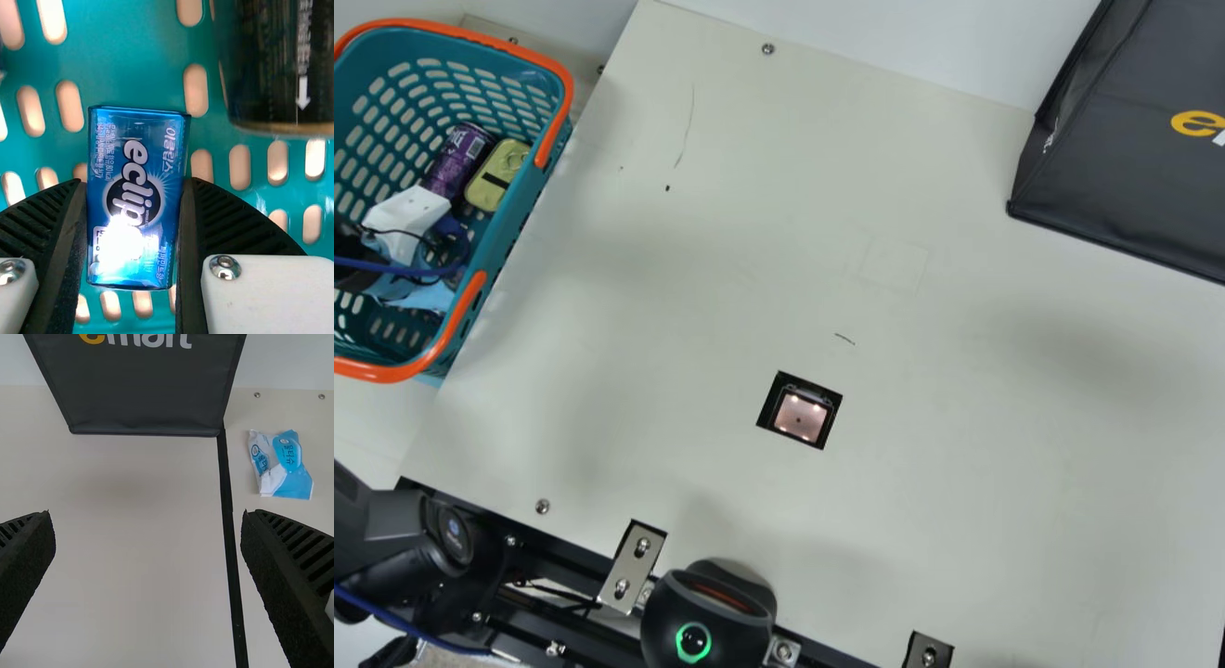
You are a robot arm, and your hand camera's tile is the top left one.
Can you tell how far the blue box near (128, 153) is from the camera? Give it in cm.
10.5cm
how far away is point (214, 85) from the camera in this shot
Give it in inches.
4.7in
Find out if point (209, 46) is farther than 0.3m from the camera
no
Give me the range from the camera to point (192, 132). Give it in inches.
4.9in
